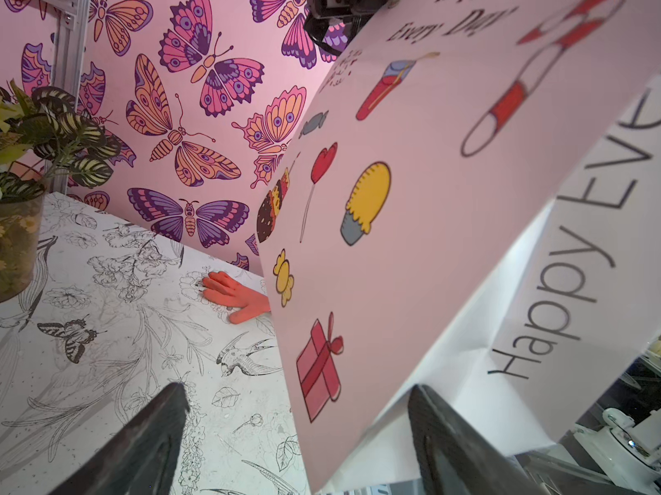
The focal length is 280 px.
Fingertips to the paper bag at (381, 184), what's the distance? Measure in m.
0.077

